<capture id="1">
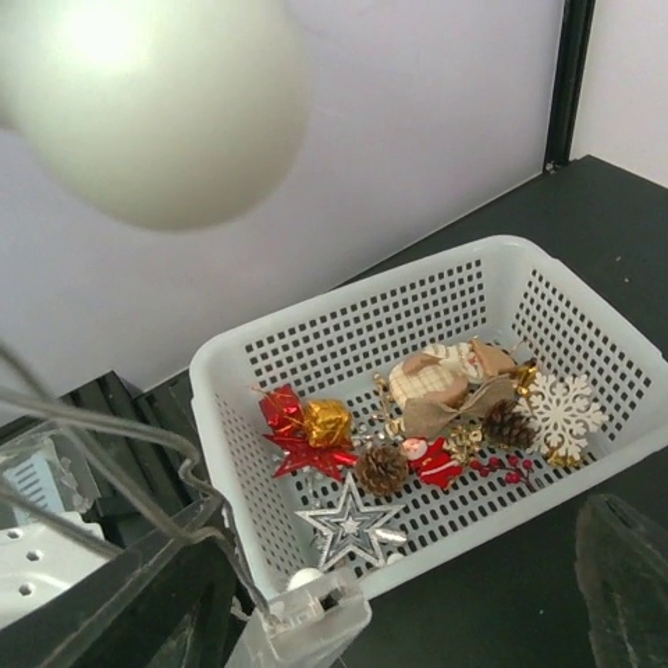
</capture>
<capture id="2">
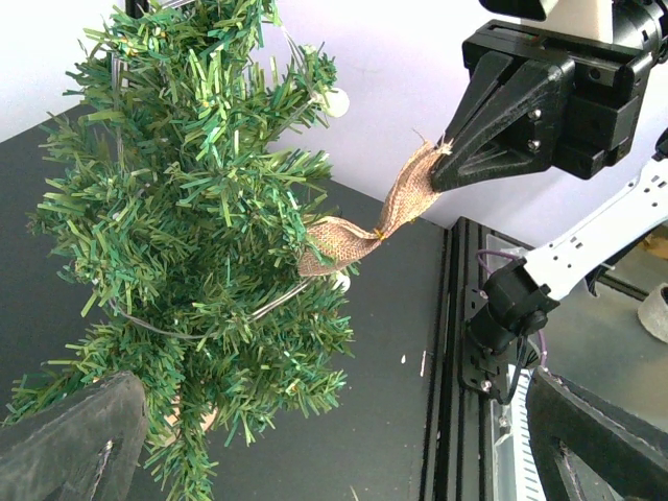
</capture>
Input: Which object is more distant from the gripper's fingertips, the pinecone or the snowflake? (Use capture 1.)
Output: snowflake
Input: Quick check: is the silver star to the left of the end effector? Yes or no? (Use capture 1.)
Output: yes
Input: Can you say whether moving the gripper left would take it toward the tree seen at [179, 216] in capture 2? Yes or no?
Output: yes
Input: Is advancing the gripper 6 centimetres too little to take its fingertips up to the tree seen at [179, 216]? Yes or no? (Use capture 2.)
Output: yes
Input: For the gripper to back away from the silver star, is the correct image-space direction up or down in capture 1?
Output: up
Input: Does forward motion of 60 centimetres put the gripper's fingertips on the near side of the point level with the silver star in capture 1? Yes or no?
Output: no
